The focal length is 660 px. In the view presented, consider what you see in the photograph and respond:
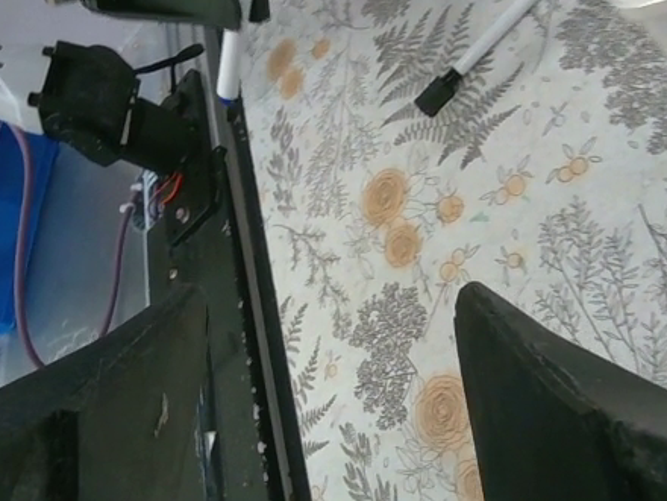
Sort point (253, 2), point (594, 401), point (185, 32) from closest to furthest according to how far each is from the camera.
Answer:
point (594, 401), point (253, 2), point (185, 32)

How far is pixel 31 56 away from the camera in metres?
0.537

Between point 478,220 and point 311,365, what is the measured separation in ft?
0.486

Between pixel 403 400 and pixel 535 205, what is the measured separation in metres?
0.130

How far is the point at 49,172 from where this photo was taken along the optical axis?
37.31 inches

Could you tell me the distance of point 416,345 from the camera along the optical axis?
0.378 metres

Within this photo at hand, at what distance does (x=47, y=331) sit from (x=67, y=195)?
0.198m

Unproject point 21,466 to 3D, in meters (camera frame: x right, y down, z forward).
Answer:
(-0.030, 0.020, 0.063)

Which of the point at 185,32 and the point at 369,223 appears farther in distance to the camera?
the point at 185,32

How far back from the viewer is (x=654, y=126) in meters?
0.312

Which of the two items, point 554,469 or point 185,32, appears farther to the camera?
point 185,32

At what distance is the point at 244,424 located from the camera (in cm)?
46.7

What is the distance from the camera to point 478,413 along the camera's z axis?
127mm

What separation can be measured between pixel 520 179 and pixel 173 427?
284mm

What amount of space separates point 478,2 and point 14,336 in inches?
28.30

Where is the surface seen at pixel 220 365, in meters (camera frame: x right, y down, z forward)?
(-0.086, 0.087, 0.507)

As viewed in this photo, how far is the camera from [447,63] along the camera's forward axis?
42.6cm

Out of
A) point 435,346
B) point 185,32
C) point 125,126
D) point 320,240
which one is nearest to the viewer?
point 435,346

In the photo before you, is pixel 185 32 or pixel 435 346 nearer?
pixel 435 346

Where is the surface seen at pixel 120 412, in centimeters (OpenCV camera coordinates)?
(-2.9, 2.2, 9.0)

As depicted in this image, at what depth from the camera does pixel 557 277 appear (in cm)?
32.8

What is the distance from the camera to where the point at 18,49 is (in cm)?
53.7

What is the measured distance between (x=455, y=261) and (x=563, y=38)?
140 mm
